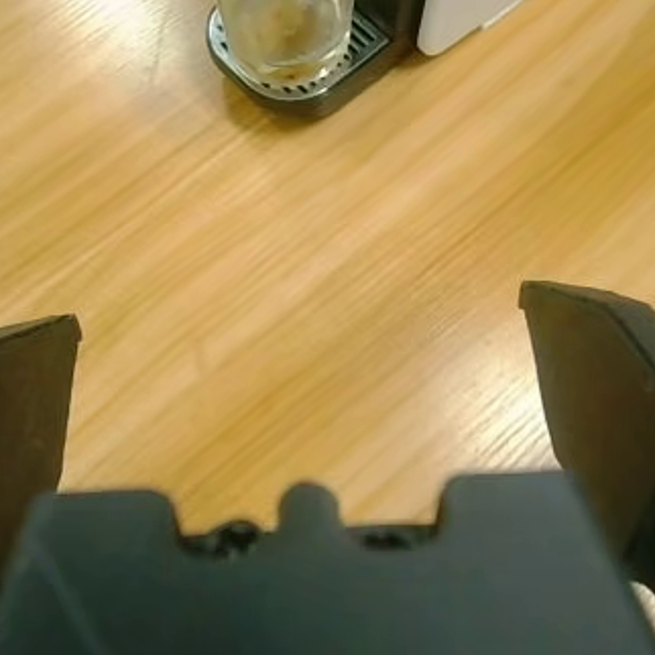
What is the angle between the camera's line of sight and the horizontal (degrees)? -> Approximately 70°
